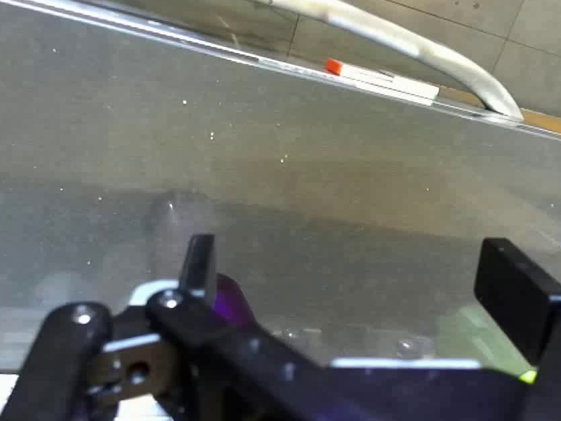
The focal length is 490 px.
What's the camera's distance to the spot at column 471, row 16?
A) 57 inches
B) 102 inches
A)
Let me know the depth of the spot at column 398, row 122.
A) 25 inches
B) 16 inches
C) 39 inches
B)
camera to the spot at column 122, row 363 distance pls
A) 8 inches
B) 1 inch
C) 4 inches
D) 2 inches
C)
